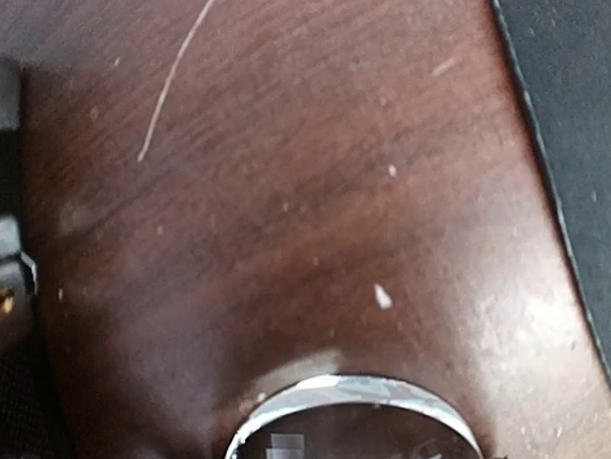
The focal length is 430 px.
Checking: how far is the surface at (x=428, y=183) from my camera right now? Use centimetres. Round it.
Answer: Approx. 8cm.
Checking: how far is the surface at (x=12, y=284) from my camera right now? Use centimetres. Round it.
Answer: Approx. 7cm.
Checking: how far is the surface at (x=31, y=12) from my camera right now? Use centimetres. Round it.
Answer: Approx. 8cm.
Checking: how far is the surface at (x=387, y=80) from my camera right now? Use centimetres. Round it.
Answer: Approx. 7cm.
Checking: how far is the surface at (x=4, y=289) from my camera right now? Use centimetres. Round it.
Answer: Approx. 7cm.
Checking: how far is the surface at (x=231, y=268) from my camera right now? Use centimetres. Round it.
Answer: Approx. 8cm.
